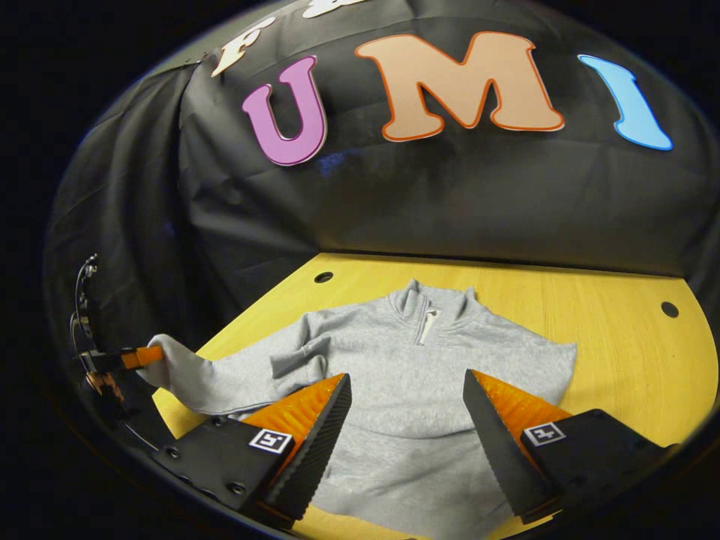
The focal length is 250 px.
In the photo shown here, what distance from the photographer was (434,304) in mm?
440

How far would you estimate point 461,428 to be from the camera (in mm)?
185

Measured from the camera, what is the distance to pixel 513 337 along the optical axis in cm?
29.2

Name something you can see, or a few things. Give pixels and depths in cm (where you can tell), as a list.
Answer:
- stretched sleeve (199, 379)
- grey zip-neck sweatshirt (403, 375): 30.7 cm
- yellow wooden table (627, 345)

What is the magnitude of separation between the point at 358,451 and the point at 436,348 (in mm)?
207

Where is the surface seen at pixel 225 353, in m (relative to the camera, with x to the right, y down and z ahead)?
(-0.307, 0.201, 0.444)

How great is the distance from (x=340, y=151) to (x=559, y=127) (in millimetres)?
473

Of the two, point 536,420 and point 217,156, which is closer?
point 536,420

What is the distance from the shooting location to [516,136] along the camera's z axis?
0.315m

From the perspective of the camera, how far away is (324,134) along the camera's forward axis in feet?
1.500

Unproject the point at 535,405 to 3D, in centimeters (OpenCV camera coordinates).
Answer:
(8.0, 7.5, 7.4)

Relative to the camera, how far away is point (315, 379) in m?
0.318

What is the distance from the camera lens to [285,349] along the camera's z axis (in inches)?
15.61

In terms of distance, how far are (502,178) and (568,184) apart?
0.458 ft

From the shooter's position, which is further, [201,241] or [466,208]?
[201,241]

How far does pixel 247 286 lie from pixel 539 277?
3.140ft

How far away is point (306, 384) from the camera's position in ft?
1.045

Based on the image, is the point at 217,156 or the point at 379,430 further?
the point at 217,156
